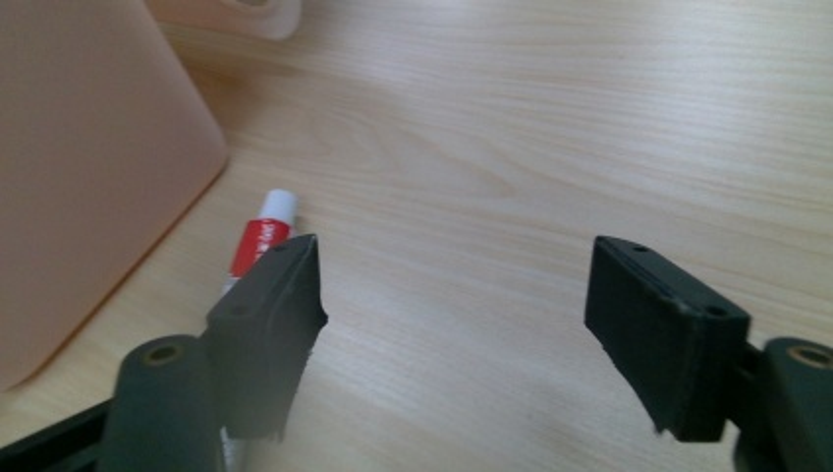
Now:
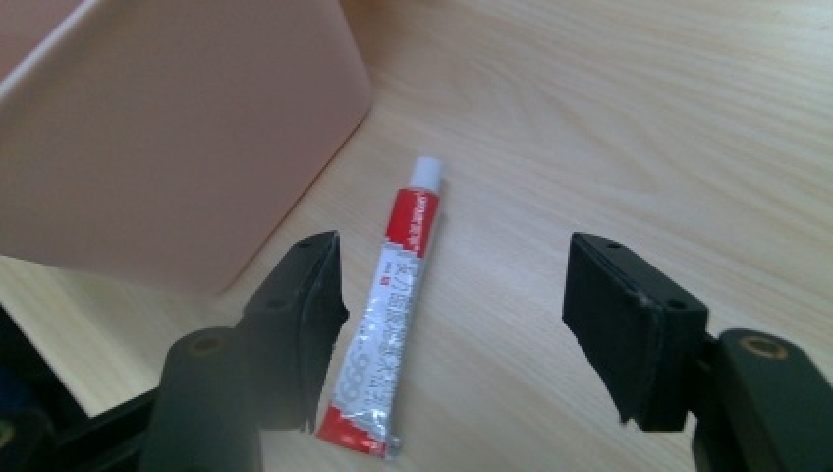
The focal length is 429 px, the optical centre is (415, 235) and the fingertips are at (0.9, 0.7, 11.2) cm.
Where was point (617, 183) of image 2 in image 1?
[477, 193]
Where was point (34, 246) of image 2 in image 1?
out of view
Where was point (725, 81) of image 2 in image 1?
[561, 101]
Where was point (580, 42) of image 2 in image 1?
[428, 87]
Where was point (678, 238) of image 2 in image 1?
[544, 233]
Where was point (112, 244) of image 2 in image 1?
out of view
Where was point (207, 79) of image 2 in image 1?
out of view
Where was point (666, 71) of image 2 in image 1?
[507, 99]
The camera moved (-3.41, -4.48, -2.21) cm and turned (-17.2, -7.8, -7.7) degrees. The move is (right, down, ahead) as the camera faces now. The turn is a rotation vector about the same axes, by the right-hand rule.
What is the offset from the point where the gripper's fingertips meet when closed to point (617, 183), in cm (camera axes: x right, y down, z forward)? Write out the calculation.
Same point in image 1: (477, 193)
Lens distortion: small
Corrected for the turn = (477, 193) rotated by (17.2, 7.8, 7.7) degrees = (561, 66)
Shift in y = 66 - 183 = -117 px
Pixels from centre = 66 - 235 = -169 px
Depth = (focal length × move down - pixels from centre × move ahead) / shift = (429 × (-4.48) - (-169) × (-2.21)) / (-117) = (-1921.92 - 373.49) / (-117) = -2295.41 / (-117) = 19.6 cm
Right of the camera = (x - centre x) × depth / focal length = (617 - 415) × 19.6 / 429 = 9.2 cm
Down from the camera = (y - centre y) × depth / focal length = (183 - 235) × 19.6 / 429 = -2.4 cm
Offset = (right, down, depth) - fingertips = (9.2, -2.4, 19.6) - (0.9, 0.7, 11.2) = (8.3, -3.1, 8.4) cm
Between the fingers? no
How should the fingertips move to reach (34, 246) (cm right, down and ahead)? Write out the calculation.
Same point in image 1: out of view, so can't triangulate
Depth ≈ 12.6 cm
Right of the camera = (x - centre x) × depth / focal length = (34 - 415) × 12.6 / 429 = -11.2 cm
Down from the camera = (y - centre y) × depth / focal length = (246 - 235) × 12.6 / 429 = 0.3 cm
Offset = (right, down, depth) - fingertips = (-11.2, 0.3, 12.6) - (0.9, 0.7, 11.2) = (-12.1, -0.4, 1.4) cm
Between the fingers? no
